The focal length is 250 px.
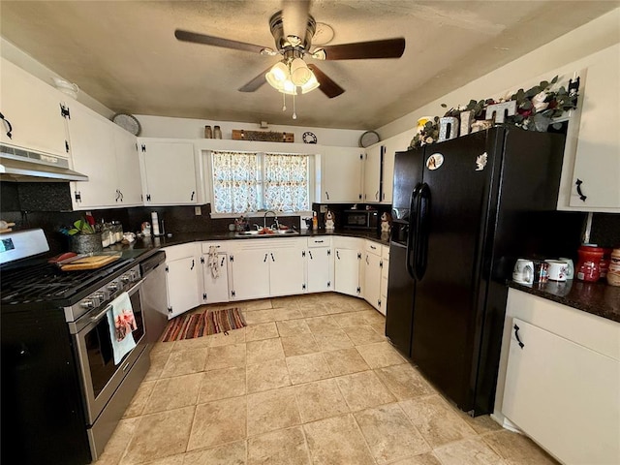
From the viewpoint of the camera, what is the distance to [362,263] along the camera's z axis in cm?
321

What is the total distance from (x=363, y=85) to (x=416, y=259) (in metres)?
1.77

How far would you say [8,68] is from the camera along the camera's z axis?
134 cm

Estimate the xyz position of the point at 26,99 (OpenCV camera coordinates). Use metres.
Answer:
(-1.69, -0.79, 1.47)

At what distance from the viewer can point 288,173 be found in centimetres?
360

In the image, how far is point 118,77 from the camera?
7.34 feet

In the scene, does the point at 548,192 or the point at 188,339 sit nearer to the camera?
the point at 548,192

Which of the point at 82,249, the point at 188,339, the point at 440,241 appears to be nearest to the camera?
the point at 440,241

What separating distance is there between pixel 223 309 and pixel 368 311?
71.1 inches

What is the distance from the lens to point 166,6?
143 centimetres

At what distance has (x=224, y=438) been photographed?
1453 mm

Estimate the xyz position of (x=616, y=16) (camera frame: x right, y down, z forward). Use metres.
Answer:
(1.80, -1.26, 1.45)

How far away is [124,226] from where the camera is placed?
9.94 ft

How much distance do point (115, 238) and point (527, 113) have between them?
3.55 meters

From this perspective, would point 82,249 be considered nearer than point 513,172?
No

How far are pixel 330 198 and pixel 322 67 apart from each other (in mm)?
1770

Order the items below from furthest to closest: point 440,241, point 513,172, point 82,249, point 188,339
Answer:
1. point 188,339
2. point 82,249
3. point 440,241
4. point 513,172

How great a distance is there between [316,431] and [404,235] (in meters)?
1.50

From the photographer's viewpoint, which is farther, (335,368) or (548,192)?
(335,368)

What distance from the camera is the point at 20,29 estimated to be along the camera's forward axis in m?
1.61

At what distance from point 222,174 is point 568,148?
10.9 ft

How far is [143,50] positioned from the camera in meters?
1.85

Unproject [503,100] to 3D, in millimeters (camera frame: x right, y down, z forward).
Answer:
(1201, -822, 1535)
